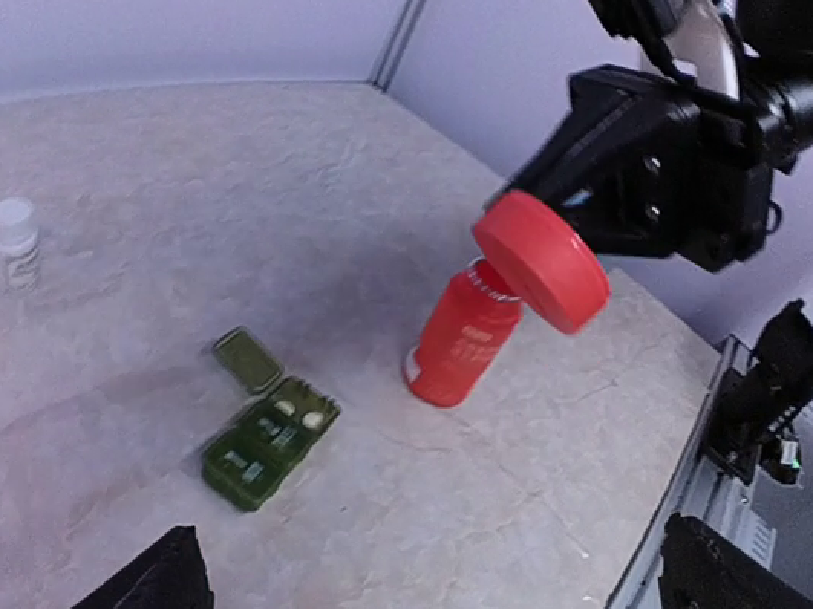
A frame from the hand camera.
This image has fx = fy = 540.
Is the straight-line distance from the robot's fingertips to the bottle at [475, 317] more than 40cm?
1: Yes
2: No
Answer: 2
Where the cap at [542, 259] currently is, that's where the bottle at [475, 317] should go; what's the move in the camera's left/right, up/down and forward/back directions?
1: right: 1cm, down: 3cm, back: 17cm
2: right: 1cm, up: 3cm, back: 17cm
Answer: 2
